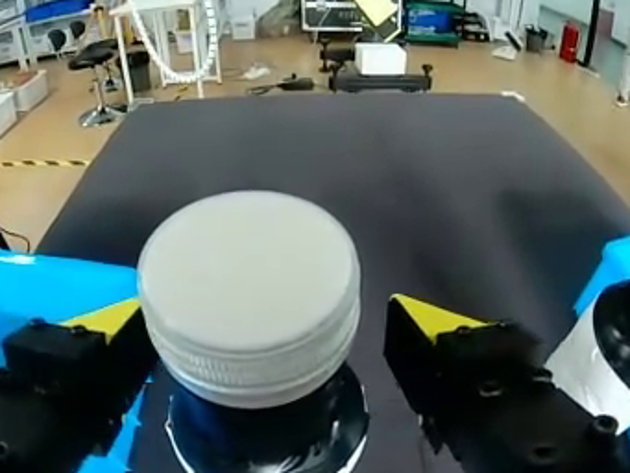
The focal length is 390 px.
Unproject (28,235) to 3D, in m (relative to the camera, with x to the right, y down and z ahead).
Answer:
(-1.235, 0.054, 1.377)

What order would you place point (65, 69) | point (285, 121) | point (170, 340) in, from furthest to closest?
point (65, 69)
point (285, 121)
point (170, 340)

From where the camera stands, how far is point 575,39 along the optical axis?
3225mm

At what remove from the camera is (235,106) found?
56.2cm

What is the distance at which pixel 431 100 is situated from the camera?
0.588 metres

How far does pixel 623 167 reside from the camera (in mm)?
1831

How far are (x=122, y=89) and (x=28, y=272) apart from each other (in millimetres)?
2743

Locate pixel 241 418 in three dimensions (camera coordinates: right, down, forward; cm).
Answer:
(-1.4, 3.9, 7.5)

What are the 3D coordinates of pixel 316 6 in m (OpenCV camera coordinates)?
(0.040, -2.000, 3.002)

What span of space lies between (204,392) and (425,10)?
4.200m

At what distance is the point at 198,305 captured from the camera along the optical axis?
64 millimetres

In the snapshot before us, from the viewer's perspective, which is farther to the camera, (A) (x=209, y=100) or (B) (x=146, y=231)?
(A) (x=209, y=100)

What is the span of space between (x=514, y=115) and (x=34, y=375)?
668mm

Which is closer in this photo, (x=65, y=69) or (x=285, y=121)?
(x=285, y=121)

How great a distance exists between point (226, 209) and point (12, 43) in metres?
4.706

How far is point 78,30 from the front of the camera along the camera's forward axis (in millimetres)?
2277

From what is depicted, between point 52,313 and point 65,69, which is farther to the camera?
point 65,69

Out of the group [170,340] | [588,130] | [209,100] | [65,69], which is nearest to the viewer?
[170,340]

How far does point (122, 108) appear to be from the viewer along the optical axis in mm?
2293

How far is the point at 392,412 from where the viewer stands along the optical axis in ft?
0.770

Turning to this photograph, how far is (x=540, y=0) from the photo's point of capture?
3.720m

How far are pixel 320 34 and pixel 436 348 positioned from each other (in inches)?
141.48

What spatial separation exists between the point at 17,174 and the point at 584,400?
7.856ft
